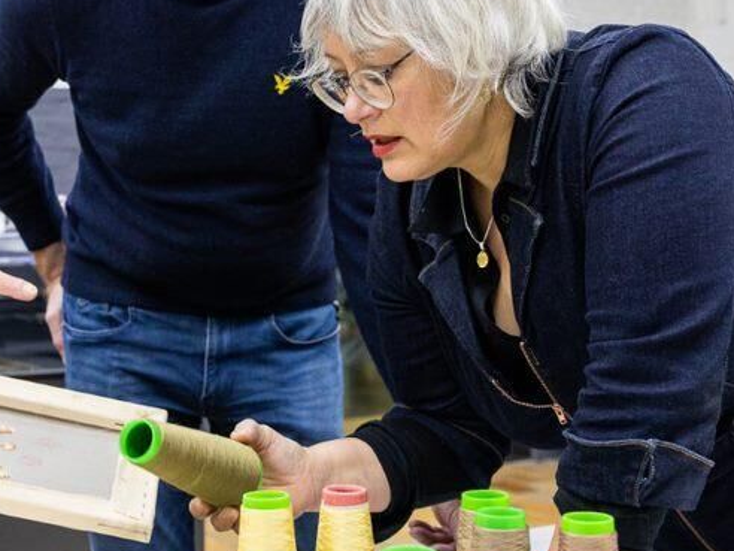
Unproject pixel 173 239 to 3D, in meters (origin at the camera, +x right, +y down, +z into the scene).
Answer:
(-0.28, -0.05, 2.04)

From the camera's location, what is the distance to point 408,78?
1.42 metres

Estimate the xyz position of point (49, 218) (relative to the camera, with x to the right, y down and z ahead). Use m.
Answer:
(-0.55, -0.10, 2.45)

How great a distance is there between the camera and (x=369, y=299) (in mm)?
1795

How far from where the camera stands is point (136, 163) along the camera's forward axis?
6.71ft

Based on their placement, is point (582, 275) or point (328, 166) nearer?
point (582, 275)

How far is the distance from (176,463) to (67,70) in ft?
3.26

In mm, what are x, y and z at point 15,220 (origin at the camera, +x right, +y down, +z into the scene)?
(-620, -96, 2470)

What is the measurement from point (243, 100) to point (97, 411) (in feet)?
2.01

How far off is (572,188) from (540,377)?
0.22 meters

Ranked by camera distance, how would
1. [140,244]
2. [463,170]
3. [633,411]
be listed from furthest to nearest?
[140,244], [463,170], [633,411]

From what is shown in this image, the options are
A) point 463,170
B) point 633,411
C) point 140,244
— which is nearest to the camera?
point 633,411

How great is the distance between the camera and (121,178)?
6.84 feet

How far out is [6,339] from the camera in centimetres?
357

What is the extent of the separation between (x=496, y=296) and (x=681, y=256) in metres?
0.29

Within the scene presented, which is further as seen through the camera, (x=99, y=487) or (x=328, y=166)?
(x=328, y=166)

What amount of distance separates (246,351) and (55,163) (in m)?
3.48

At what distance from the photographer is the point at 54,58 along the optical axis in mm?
2189

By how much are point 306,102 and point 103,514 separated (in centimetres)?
86

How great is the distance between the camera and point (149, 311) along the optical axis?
209cm

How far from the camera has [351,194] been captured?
6.71 ft

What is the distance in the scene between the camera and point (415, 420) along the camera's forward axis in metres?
1.69

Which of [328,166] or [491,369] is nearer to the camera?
[491,369]
